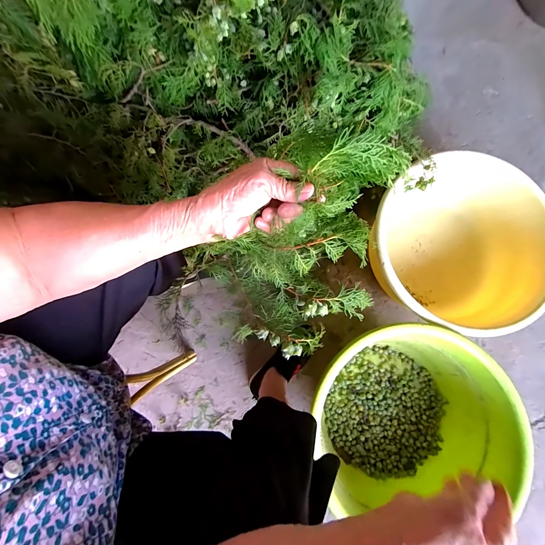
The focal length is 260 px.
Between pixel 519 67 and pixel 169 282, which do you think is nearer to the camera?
pixel 169 282

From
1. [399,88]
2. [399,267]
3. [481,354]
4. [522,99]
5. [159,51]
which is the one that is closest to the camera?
[399,88]

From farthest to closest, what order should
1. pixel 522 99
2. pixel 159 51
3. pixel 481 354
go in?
pixel 522 99 → pixel 481 354 → pixel 159 51

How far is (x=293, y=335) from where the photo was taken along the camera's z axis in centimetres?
32.8

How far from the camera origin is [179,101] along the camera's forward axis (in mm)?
559

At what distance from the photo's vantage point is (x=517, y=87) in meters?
0.852

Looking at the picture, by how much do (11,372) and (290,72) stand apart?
571mm

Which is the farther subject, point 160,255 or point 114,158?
point 114,158

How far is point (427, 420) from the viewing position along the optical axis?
27.07 inches

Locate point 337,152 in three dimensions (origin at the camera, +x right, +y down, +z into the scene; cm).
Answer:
(6.1, -11.3, 24.1)

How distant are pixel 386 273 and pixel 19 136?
841 millimetres

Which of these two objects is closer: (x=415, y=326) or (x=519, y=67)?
(x=415, y=326)

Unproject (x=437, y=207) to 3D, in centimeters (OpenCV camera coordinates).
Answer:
(49.0, -19.1, 76.2)

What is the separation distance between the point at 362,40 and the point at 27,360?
69.1 cm

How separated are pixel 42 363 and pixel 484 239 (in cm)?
96.4

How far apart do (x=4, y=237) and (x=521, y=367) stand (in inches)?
44.49

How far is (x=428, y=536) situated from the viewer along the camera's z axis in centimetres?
23.0

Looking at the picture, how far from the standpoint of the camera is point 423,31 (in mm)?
860

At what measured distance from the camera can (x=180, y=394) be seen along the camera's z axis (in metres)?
0.706

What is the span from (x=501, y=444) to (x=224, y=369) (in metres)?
0.663

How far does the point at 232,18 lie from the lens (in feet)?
1.453

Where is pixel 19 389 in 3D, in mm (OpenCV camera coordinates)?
(-227, 105, 229)

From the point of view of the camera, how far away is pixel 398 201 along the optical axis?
2.246 ft
